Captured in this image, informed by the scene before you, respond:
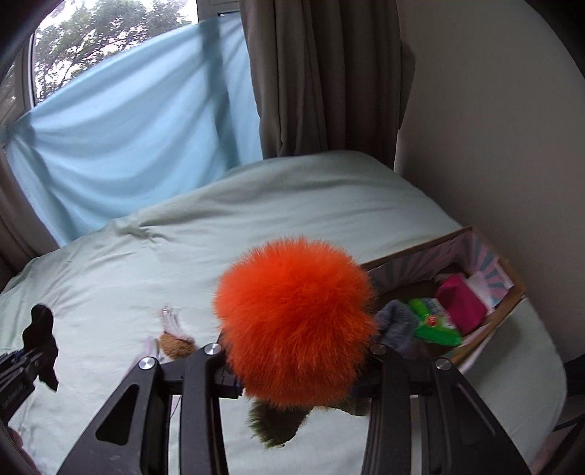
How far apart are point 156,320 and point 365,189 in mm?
573

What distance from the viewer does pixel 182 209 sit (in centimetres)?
53.4

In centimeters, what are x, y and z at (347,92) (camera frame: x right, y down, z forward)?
(20.6, -60.1, 69.4)

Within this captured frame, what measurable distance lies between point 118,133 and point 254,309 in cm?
97.9

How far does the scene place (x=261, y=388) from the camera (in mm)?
64

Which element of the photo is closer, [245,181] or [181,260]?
[181,260]

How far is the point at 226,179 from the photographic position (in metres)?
0.580

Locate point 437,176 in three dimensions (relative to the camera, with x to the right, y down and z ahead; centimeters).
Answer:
(52.2, -26.2, 66.3)

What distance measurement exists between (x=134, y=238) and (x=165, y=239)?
4.82 inches

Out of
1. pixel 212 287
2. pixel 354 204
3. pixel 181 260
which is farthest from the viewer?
pixel 354 204

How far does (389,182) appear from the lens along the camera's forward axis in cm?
57.6

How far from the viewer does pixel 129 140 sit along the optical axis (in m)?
0.636

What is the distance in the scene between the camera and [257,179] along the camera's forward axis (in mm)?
580

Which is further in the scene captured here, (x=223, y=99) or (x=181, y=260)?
(x=223, y=99)

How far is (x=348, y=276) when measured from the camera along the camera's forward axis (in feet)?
0.276

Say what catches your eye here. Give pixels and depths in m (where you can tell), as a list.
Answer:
- small brown plush (177,344): 0.287 m
- cardboard box (512,289)
- green packet (435,322): 0.248 m
- blue cloth (128,146): 0.650 m

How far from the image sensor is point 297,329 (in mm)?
69

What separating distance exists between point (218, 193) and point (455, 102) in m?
0.772
